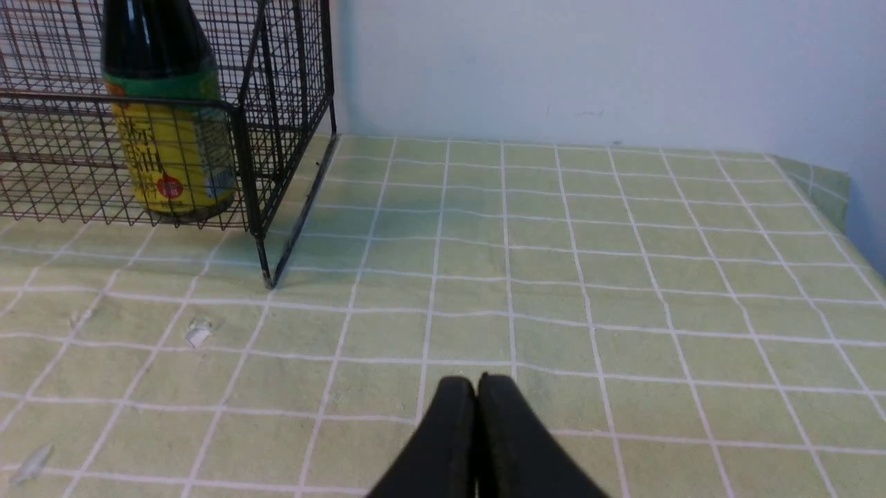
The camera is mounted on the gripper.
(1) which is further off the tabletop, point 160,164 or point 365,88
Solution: Point 160,164.
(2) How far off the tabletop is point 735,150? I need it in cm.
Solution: Approx. 0.0 centimetres.
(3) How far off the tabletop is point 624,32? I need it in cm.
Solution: Approx. 10.5 centimetres.
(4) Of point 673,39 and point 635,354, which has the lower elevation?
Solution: Point 635,354.
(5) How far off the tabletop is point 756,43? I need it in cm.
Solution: Approx. 10.3 centimetres.
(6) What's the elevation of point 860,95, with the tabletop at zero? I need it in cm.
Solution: Approx. 6.4 centimetres.
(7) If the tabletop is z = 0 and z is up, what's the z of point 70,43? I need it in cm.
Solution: Approx. 6.9 centimetres.
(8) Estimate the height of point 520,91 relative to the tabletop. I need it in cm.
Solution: Approx. 4.7 centimetres.
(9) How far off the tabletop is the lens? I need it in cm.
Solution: Approx. 25.3 centimetres.
